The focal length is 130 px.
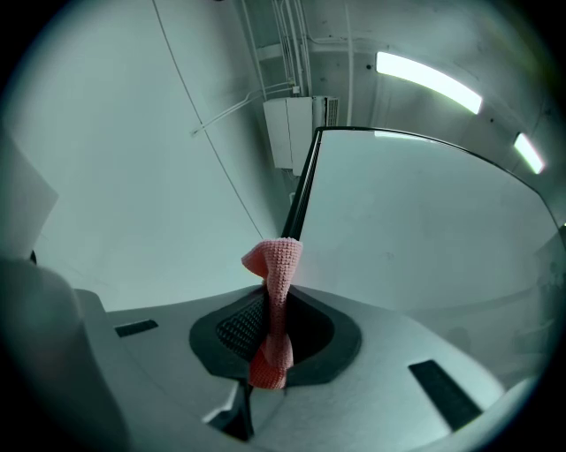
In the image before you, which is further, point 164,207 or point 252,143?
point 252,143

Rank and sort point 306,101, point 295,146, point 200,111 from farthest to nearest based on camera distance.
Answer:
point 295,146
point 306,101
point 200,111

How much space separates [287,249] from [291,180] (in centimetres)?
277.9

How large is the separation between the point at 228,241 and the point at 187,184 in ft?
2.350

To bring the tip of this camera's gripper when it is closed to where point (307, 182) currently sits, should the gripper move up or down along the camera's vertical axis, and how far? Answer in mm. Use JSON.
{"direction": "up", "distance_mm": 115}

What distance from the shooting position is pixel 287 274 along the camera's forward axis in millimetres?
98

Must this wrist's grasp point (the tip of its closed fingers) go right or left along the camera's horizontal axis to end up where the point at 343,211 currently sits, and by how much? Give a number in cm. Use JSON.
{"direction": "right", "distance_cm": 8.5}

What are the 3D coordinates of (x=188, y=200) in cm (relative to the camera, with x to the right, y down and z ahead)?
(-66.4, -15.8, 84.2)

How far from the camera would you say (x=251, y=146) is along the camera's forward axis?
4.881 feet

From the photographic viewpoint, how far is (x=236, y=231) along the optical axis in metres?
1.468

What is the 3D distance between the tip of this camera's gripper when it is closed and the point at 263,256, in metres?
0.027

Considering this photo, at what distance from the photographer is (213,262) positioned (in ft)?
3.785

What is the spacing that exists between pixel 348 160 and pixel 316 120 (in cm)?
138.4

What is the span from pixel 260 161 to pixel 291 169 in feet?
1.449

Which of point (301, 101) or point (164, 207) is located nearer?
point (164, 207)

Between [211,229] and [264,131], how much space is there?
146.8 cm

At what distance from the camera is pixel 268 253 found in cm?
10.2

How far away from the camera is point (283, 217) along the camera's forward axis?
312.1 centimetres

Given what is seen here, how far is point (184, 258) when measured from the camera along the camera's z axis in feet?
2.790

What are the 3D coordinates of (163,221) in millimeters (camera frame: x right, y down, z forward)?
(-735, -11, 674)

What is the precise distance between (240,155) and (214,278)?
4.234 feet

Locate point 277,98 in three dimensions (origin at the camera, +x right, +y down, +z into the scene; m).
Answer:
(-0.049, -1.342, 1.136)

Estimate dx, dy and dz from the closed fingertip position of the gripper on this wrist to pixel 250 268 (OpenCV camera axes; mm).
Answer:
(-21, -12, 7)

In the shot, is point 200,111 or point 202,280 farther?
point 202,280

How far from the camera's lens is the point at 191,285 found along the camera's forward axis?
91.3cm

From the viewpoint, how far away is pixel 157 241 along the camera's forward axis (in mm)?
648

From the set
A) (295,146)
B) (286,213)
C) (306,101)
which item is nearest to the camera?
(306,101)
